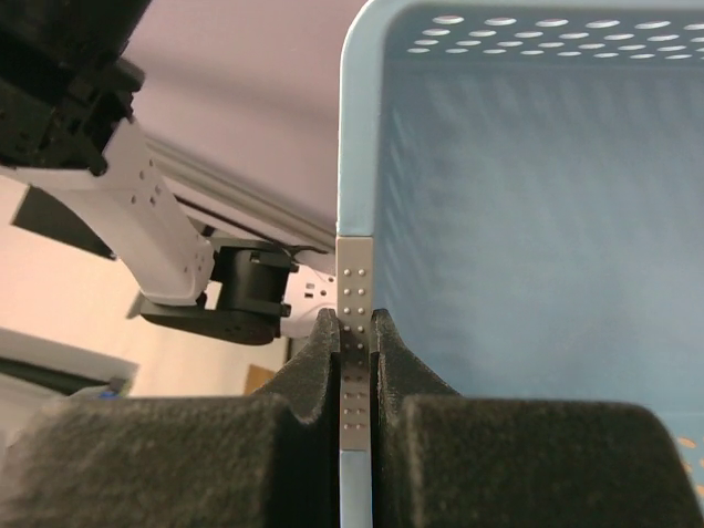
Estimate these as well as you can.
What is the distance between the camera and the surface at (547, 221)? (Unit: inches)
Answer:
8.1 in.
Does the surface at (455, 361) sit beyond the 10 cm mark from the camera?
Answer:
Yes.
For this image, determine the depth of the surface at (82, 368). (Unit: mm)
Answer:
2522 mm.
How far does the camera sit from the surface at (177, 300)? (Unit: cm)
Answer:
39.4 cm.
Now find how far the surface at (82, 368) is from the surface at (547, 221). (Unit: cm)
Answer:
291.7 cm.
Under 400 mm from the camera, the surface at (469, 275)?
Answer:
Yes.
